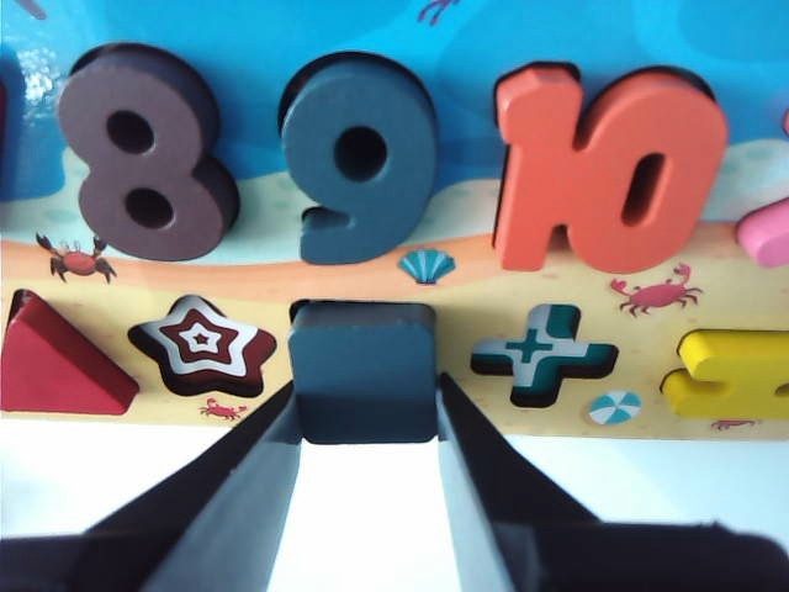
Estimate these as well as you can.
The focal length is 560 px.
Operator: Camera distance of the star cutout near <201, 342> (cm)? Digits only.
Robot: 13.9
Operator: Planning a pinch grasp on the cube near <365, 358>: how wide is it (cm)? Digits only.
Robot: 3.1
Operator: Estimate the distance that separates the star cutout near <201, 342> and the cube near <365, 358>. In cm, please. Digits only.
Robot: 4.6
